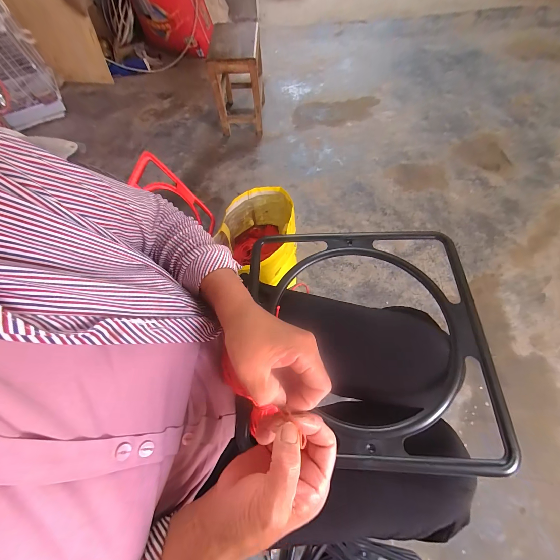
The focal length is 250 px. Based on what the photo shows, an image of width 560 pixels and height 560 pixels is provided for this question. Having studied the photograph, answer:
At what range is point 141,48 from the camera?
1.42m

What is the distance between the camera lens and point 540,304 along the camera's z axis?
77.9 cm

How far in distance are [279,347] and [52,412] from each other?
6.75 inches

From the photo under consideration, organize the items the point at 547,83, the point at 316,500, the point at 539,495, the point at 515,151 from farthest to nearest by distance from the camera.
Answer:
the point at 547,83 > the point at 515,151 > the point at 539,495 > the point at 316,500

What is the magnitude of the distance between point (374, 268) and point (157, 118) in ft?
4.41

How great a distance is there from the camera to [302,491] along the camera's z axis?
0.20 metres

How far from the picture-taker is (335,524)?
0.28m

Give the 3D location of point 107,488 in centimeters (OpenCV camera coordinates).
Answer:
(-13.8, 16.6, 19.5)

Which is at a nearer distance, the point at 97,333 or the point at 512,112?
the point at 97,333

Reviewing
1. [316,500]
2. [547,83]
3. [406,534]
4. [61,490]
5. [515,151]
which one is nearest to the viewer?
[61,490]

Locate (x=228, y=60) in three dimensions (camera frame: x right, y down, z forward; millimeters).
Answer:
(-194, -829, 929)

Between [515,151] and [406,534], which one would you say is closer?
[406,534]

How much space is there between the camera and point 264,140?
1.14 metres

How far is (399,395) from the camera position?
0.34 meters

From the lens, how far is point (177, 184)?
80.5 cm

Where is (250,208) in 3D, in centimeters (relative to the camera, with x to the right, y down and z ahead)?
(-9.0, -22.1, 75.6)

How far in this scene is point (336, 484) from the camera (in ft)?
0.94

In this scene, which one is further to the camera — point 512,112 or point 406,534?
point 512,112

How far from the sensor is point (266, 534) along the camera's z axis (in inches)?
6.92

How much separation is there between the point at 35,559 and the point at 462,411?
852 mm

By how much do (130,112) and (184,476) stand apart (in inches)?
65.85

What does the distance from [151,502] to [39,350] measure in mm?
173

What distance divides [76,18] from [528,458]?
98.45 inches
